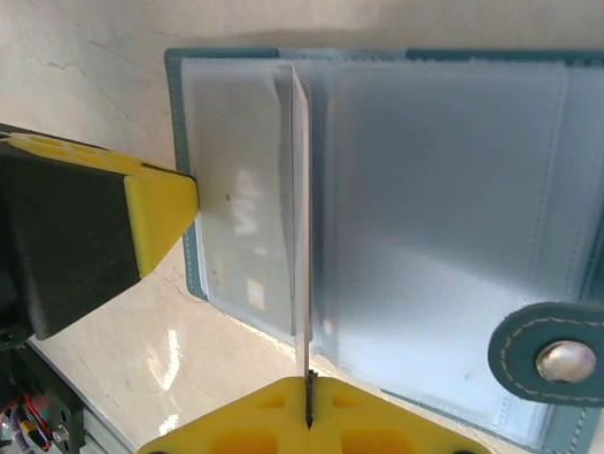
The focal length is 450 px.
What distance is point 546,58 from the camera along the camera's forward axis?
0.101 meters

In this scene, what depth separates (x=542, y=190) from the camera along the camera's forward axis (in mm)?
105

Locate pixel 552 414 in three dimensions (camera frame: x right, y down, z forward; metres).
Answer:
(0.069, 0.052, 0.123)

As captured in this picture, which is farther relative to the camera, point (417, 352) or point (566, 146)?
point (417, 352)

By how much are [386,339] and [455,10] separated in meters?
0.095

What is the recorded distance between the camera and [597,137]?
0.097m

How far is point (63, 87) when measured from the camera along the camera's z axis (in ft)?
0.741

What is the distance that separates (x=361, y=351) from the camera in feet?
0.494

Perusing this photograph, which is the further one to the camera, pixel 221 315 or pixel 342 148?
pixel 221 315

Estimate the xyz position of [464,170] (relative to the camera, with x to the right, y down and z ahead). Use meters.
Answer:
(0.041, -0.014, 0.114)

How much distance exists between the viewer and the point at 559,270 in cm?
10.7

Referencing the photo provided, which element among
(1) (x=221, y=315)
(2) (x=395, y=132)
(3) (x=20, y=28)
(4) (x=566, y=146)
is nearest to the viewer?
(4) (x=566, y=146)

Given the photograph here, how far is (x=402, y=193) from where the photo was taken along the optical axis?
12.5cm

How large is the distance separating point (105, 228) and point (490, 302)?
112 millimetres

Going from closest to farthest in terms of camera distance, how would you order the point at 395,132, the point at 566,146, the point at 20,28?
the point at 566,146 < the point at 395,132 < the point at 20,28

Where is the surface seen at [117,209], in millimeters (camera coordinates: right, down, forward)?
(-56, -5, 136)

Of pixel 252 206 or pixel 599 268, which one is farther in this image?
pixel 252 206

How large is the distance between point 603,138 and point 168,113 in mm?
151

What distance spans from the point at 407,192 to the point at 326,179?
2.7cm

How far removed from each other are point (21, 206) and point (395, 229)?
102 millimetres

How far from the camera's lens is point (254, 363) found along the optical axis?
0.645ft

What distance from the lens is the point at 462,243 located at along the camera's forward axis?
11.9cm

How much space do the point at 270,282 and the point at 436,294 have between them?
0.062 m
